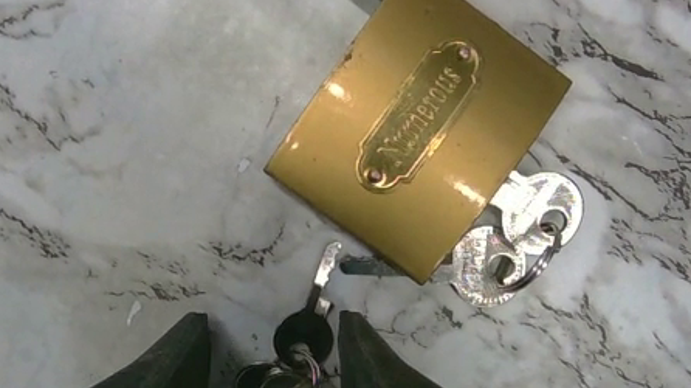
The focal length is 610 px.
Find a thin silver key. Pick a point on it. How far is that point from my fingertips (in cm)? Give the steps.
Where the fingertips would meet: at (273, 329), depth ≈ 14.9 cm
Thin silver key: at (539, 202), depth ≈ 14.6 cm
Forward = object depth − fingertip depth = 14.6 − 14.9 = -0.3 cm
Right of the fingertips ≈ 6.4 cm
Down from the fingertips ≈ -3.1 cm
Total distance = √(forward² + right² + down²) = √((-0.3)² + 6.4² + (-3.1)²) = 7.1 cm
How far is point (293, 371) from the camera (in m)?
0.154
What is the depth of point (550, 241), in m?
0.149
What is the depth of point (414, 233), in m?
0.136
